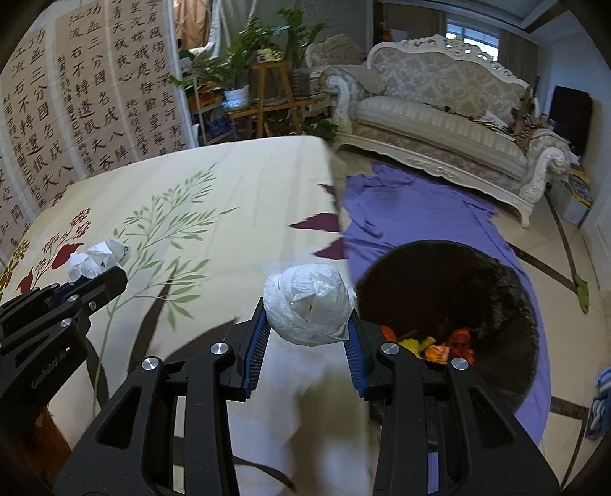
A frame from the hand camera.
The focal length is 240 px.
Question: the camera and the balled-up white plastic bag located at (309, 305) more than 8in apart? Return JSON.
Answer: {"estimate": false}

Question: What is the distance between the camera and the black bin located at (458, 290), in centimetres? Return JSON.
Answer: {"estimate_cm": 31.5}

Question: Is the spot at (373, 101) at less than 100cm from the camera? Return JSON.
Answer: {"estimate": false}

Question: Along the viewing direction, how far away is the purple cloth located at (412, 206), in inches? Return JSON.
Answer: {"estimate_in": 49.6}

